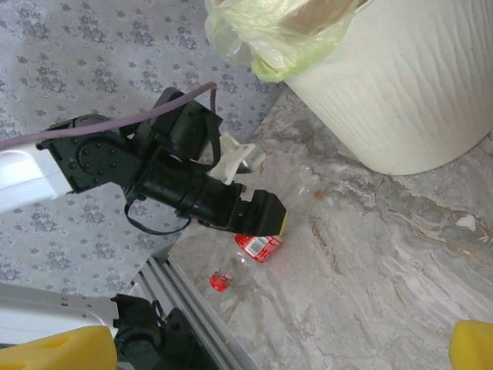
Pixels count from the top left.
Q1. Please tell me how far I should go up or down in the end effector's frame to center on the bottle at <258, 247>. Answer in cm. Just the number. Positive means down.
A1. 19.9

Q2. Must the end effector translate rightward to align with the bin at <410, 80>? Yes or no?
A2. yes

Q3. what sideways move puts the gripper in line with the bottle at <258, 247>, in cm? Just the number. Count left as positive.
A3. 3.1

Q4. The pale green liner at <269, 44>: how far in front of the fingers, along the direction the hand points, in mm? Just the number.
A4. 284

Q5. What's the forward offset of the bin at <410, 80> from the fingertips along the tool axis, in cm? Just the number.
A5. 28.1

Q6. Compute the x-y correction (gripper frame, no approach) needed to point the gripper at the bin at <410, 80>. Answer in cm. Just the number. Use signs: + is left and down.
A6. (-12.7, -4.6)

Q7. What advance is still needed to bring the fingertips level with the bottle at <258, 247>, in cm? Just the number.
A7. 37.6

